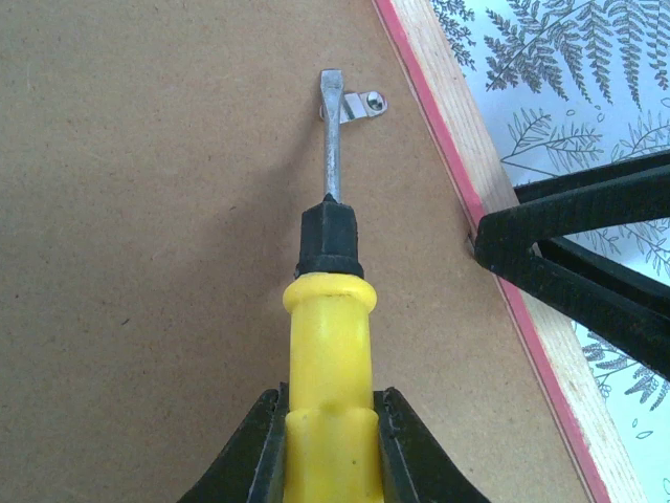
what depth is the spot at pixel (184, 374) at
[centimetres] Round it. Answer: Approximately 10 cm.
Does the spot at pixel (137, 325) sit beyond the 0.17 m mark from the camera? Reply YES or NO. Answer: NO.
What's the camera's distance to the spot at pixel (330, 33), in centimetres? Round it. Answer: Approximately 13 cm.
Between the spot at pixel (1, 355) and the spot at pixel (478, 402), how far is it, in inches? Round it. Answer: Approximately 5 in.
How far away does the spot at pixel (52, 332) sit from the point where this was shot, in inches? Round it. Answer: Approximately 4 in.
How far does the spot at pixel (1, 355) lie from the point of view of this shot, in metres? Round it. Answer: Approximately 0.09 m.
